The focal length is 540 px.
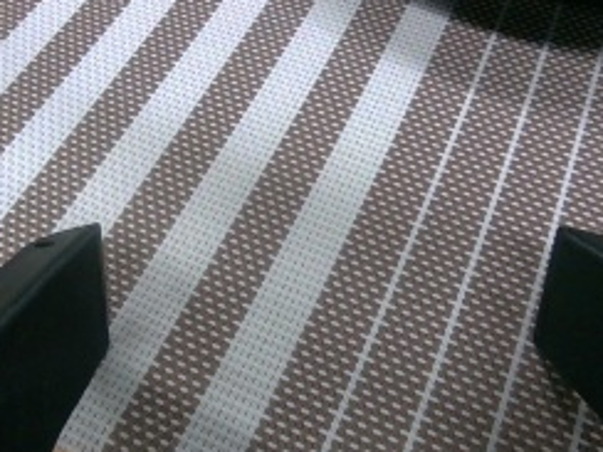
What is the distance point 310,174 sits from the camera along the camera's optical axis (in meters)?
0.118

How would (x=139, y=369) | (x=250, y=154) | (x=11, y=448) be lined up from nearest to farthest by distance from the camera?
1. (x=11, y=448)
2. (x=139, y=369)
3. (x=250, y=154)

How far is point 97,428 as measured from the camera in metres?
0.092

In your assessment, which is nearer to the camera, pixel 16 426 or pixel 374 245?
pixel 16 426

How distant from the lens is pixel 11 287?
0.066 m

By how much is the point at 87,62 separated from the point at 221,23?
3.5cm

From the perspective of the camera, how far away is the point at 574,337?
82mm

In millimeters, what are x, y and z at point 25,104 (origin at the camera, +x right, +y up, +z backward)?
(-66, 29, -125)

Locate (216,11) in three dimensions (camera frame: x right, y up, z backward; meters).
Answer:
(-0.023, 0.057, -0.141)

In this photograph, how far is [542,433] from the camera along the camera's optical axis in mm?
95

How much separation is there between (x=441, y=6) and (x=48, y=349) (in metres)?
0.126

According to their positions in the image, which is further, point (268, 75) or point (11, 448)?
point (268, 75)

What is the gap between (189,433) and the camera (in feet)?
0.304

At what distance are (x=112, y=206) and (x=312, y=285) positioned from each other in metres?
0.046

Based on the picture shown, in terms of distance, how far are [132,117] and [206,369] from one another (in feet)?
0.204

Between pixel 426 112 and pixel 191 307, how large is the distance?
69 mm

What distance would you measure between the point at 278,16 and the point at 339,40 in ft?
0.059

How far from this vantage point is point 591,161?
4.78 inches

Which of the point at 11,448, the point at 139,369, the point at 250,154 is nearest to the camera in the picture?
the point at 11,448

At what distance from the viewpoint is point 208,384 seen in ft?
0.317

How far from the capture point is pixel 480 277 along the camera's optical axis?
10.8 centimetres

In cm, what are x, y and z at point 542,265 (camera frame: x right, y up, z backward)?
(4.7, -0.8, -10.9)

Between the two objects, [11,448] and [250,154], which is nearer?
[11,448]
